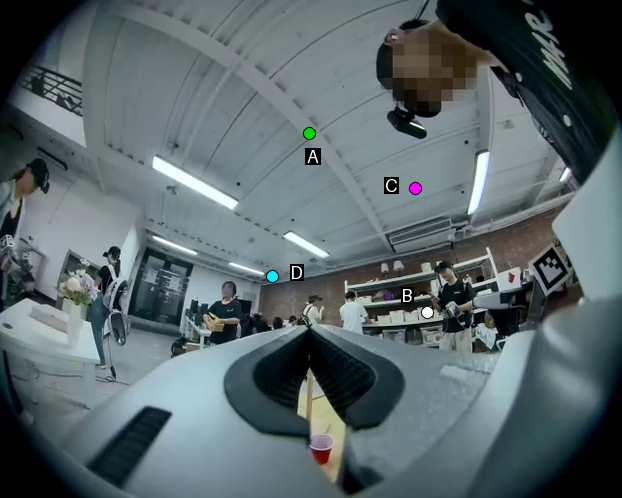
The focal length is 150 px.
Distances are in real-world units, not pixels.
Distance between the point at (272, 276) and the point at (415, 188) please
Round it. 5.7 metres
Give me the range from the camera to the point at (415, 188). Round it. 2.0 metres
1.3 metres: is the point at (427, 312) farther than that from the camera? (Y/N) Y
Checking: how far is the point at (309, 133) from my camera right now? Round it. 1.3 metres
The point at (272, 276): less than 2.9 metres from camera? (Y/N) N
